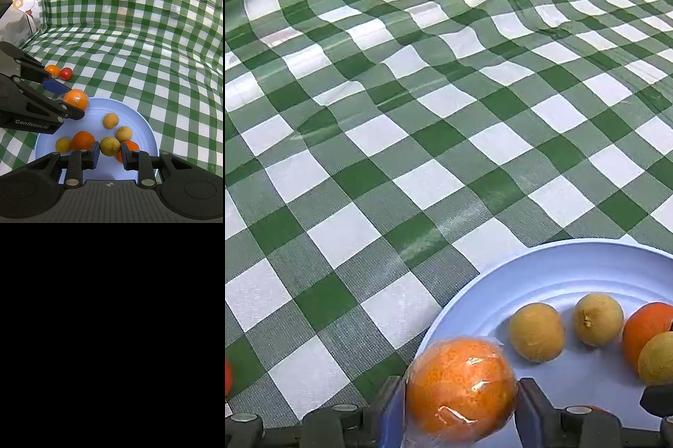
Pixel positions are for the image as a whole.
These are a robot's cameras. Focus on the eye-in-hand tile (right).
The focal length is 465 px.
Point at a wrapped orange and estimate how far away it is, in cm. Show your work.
Location: (461, 389)
Edge pixels: (441, 340), (469, 444)
Span in the image = √((469 − 441)² + (444 − 340)²) = 108 px
Actual span ≈ 3.5 cm
Depth = focal length × actual span / span in the image = 465 × 3.5 / 108 = 15.1 cm
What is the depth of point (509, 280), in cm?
22.8
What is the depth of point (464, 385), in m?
0.138
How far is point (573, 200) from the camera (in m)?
0.286
